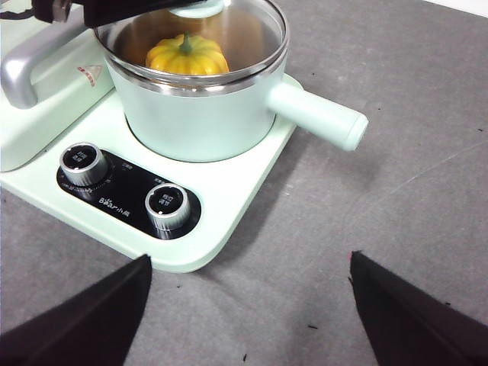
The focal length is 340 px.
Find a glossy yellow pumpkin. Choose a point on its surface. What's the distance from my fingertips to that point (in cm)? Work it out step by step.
Where the fingertips would meet: pixel (252, 264), depth ≈ 12.3 cm
Glossy yellow pumpkin: pixel (192, 55), depth ≈ 32.6 cm
Forward = object depth - fingertip depth = 32.6 - 12.3 = 20.3 cm
Right of the fingertips ≈ -5.5 cm
Down from the fingertips ≈ -15.0 cm
Straight-line distance = sqrt(forward^2 + right^2 + down^2) = sqrt(20.3^2 + (-5.5)^2 + (-15.0)^2) = 25.8 cm
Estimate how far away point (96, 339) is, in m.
0.087
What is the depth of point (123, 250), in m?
0.273
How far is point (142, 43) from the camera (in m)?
0.332
